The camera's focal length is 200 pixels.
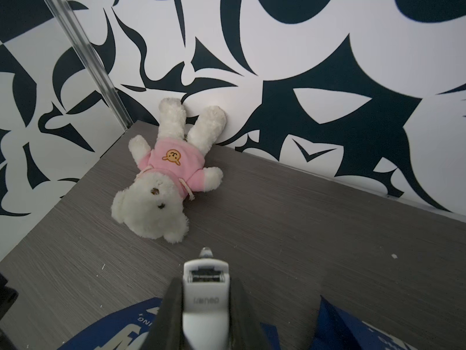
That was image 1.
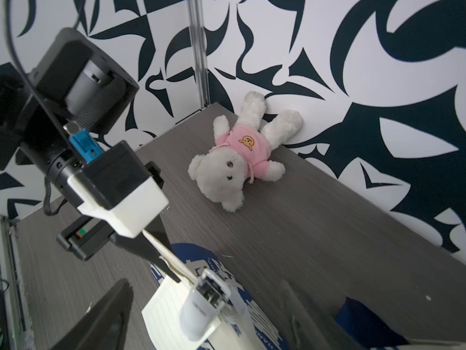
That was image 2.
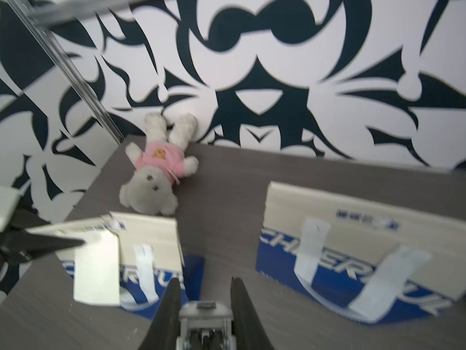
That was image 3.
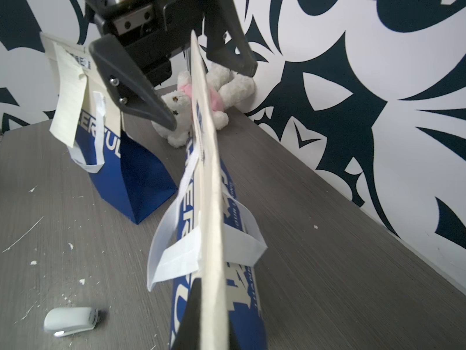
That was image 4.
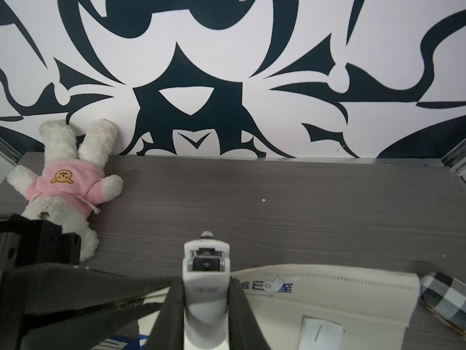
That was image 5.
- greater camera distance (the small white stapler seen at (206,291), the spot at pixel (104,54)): The spot at pixel (104,54)
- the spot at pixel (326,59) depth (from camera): 345 millimetres
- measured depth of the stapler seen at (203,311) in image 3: 72 millimetres
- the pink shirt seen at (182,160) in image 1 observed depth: 405 millimetres
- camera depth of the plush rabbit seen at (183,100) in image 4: 495 millimetres
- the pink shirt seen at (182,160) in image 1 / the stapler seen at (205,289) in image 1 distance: 348 millimetres
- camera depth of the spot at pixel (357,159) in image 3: 555 millimetres
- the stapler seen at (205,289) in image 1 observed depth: 78 millimetres
